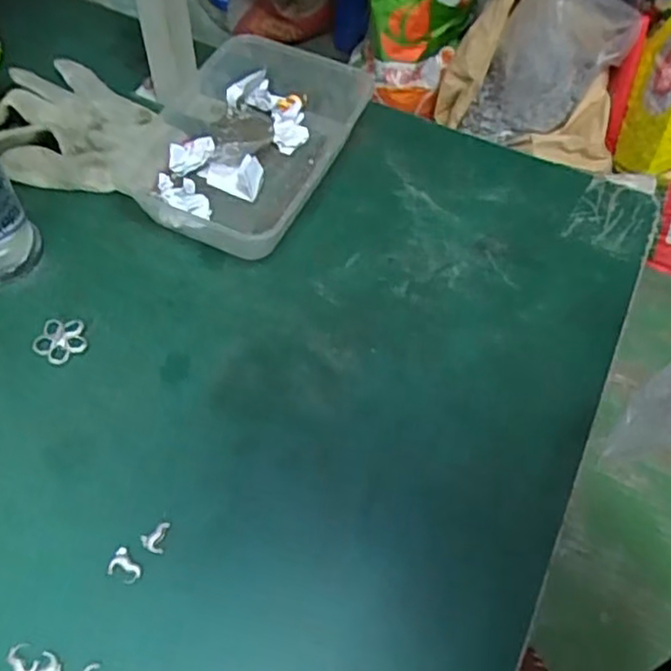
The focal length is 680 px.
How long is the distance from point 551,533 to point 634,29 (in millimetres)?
990

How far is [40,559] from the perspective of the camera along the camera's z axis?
0.421 metres

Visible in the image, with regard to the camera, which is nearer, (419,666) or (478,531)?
(419,666)

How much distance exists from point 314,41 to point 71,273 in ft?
5.150

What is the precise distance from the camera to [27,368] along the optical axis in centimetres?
49.6

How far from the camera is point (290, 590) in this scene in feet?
1.376

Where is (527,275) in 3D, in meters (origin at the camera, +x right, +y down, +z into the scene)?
(0.155, -0.049, 0.547)

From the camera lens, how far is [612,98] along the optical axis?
121.4 centimetres

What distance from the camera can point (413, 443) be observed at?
1.562 feet

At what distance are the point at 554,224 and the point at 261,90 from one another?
0.296 meters

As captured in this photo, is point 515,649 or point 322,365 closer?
point 515,649

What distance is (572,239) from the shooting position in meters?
0.565

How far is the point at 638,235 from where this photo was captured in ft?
1.852

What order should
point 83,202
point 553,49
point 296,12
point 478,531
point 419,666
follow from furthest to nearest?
1. point 296,12
2. point 553,49
3. point 83,202
4. point 478,531
5. point 419,666

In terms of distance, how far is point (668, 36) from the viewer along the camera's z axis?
1080 mm

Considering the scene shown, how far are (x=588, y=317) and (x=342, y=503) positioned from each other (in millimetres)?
244

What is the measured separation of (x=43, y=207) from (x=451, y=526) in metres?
0.421

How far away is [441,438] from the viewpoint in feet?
1.573

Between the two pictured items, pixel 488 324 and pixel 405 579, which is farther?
pixel 488 324

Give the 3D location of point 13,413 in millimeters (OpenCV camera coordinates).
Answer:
(-226, 55, 477)

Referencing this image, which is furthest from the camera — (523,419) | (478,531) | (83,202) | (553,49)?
(553,49)

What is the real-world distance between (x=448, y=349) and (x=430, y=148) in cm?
21.8

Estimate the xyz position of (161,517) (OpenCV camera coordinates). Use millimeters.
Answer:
(-113, 118, 438)
